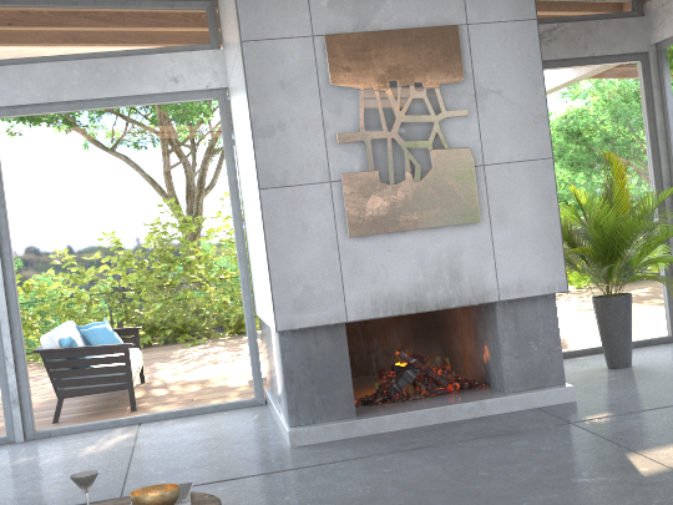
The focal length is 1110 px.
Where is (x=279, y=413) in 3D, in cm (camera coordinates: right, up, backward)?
(-41, -117, -816)

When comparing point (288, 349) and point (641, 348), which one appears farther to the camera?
point (641, 348)

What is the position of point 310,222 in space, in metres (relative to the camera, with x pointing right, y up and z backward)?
(-0.16, 0.20, -7.37)

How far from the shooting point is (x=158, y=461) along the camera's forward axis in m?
7.49

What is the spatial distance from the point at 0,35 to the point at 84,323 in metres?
2.41

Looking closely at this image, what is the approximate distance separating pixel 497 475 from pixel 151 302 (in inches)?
172

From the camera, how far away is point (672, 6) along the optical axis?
9.34 meters

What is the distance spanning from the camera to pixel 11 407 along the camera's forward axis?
9.17 meters

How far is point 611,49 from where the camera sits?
9.83 metres

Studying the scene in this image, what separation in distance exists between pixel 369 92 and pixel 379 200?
2.36 ft

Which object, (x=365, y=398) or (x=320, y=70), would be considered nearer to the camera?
(x=320, y=70)

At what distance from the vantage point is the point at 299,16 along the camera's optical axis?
24.1 feet

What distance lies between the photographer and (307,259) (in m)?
7.37

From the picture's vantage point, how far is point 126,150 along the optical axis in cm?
933

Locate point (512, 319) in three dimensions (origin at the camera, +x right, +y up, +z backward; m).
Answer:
(1.24, -0.47, -7.69)

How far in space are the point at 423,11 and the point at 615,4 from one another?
125 inches

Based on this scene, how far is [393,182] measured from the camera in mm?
7405

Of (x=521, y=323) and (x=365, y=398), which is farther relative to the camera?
(x=365, y=398)

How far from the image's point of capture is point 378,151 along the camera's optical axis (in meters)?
7.40

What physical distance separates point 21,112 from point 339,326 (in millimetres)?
3430

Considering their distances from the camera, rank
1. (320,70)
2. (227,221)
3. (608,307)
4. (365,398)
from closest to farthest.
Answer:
(320,70), (365,398), (608,307), (227,221)

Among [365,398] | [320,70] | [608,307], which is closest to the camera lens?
[320,70]

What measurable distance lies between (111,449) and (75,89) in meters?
2.96
